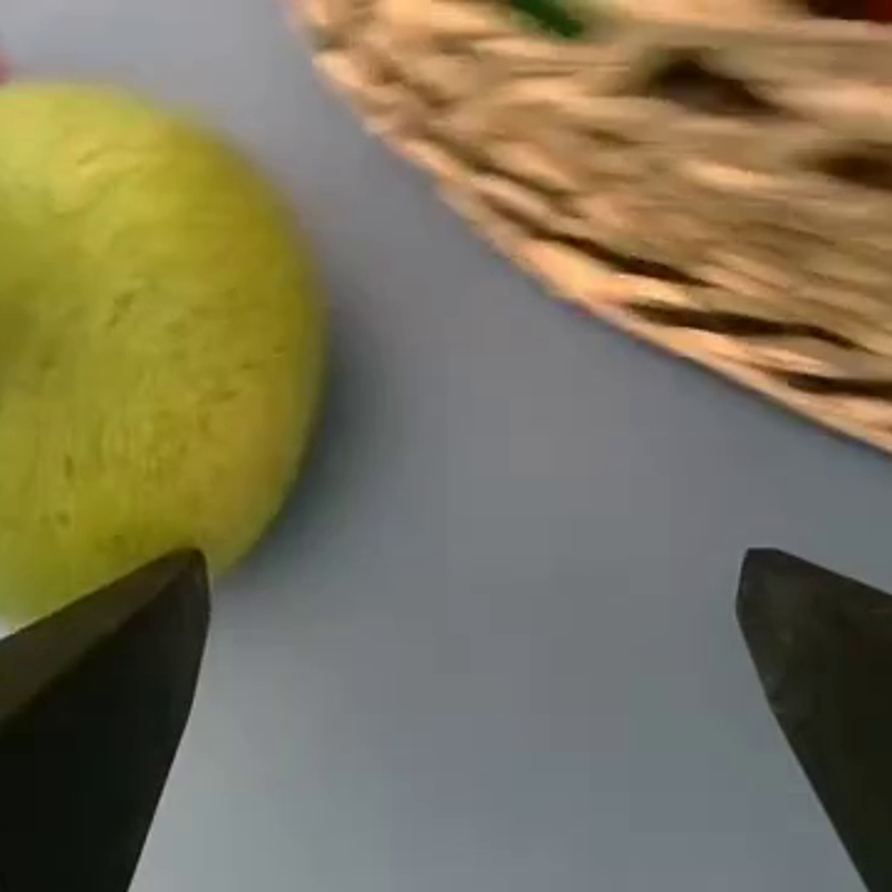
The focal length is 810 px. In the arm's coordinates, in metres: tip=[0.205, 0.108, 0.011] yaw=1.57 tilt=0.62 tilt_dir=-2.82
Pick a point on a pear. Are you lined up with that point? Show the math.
Pear: at (30, 358)
Spot straight below the gripper: (494, 601)
Offset right in the picture: about -0.056 m
Offset up in the picture: about 0.030 m
Picture right, in the arm's axes = (cos(yaw), sin(yaw)) = (cos(1.57), sin(1.57)) = (0.001, 1.000)
Picture up, in the arm's axes = (-sin(yaw), cos(yaw)) = (-1.000, 0.001)
Move = offset right * picture right + offset up * picture up = -0.056 * (0.001, 1.000) + 0.030 * (-1.000, 0.001) = (-0.030, -0.056) m
Goal = tip + move = (0.205, 0.108) + (-0.030, -0.056) = (0.175, 0.052) m
Distance to move = sqrt((-0.030)^2 + (-0.056)^2) = 0.064 m
Lined up (within 0.02 m)? 0.064 >= 0.02, so no
